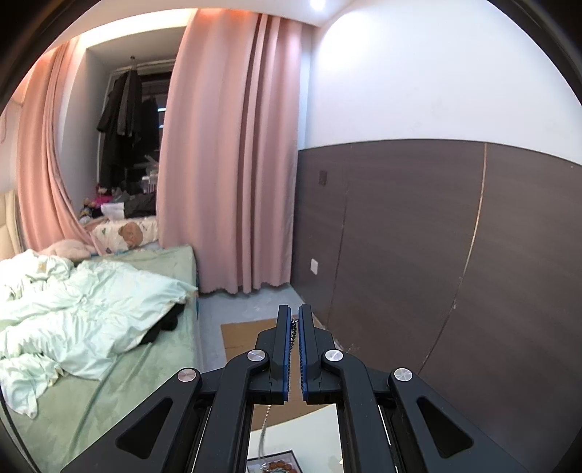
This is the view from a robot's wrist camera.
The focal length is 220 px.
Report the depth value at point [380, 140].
87.6 cm
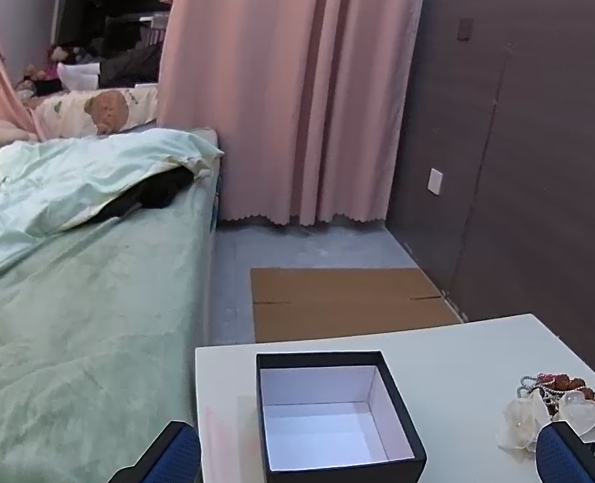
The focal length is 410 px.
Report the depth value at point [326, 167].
172.3 cm
